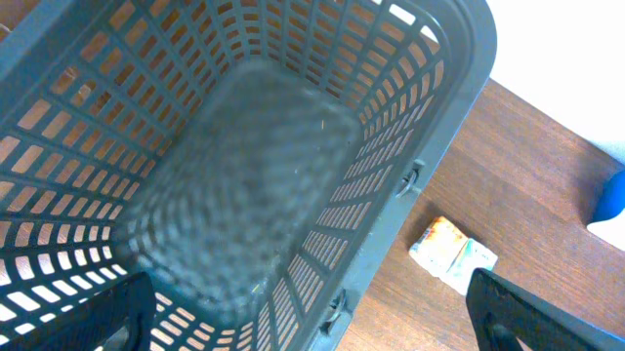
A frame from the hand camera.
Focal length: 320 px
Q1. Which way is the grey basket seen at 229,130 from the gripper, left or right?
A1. Left, no doubt.

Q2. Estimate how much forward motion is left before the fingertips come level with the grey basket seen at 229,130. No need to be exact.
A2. 39 cm ahead.

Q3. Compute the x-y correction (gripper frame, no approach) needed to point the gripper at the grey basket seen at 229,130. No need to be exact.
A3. Move 13 cm to the left and 8 cm down.

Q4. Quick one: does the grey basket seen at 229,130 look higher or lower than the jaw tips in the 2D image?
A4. In the 2D image, the grey basket seen at 229,130 appears higher than the jaw tips.

